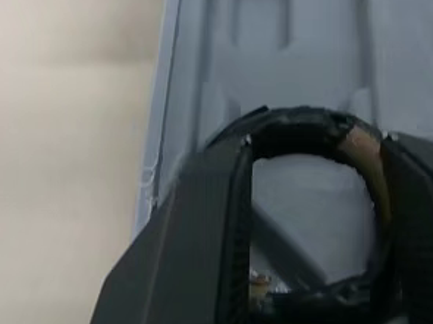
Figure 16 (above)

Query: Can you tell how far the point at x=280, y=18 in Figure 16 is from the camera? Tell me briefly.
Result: It's 141 millimetres away.
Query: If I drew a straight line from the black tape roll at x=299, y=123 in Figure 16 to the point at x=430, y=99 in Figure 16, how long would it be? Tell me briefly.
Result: I get 29 millimetres.
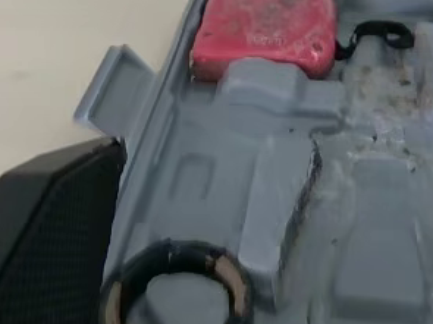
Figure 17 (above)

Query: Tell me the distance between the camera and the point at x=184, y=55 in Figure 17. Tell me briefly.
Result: Around 239 millimetres.
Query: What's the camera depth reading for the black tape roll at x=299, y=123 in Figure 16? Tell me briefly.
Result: About 111 millimetres from the camera.
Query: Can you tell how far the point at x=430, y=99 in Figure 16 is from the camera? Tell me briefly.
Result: 114 millimetres or so.
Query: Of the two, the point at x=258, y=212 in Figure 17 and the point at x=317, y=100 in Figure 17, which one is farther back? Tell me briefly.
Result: It would be the point at x=317, y=100 in Figure 17.
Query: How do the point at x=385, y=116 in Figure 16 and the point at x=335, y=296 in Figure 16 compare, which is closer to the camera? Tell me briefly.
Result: The point at x=335, y=296 in Figure 16, I think.
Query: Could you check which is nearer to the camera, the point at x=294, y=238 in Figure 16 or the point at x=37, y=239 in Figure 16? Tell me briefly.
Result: Closer: the point at x=294, y=238 in Figure 16
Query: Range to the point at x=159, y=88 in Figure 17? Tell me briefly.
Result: Approximately 221 millimetres.
